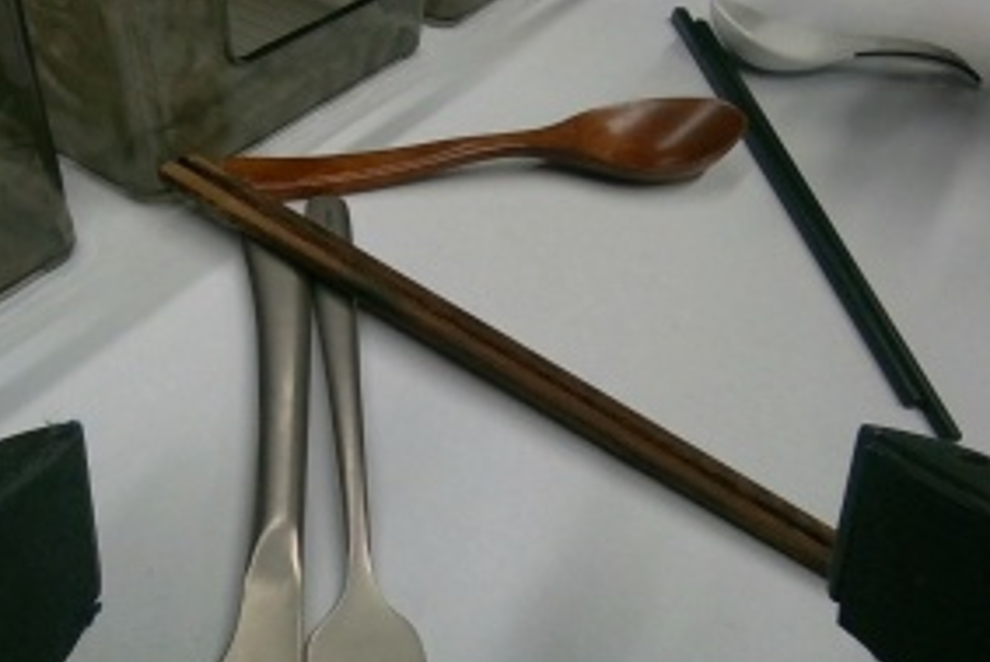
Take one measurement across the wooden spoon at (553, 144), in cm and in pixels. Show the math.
Actual size ~ 17.1 cm
Edge pixels: (228, 159), (738, 136)
Apparent size = sqrt((738 - 228)**2 + (159 - 136)**2) = 511 px
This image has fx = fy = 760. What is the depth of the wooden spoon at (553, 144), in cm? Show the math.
Depth = focal length * actual size / apparent size = 760 * 17.1 / 511 = 25.4 cm
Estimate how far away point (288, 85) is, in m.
0.25
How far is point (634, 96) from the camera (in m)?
0.31
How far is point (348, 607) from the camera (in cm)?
15.0
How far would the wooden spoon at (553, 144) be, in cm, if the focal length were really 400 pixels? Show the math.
Depth = focal length * actual size / apparent size = 400 * 17.1 / 511 = 13.4 cm
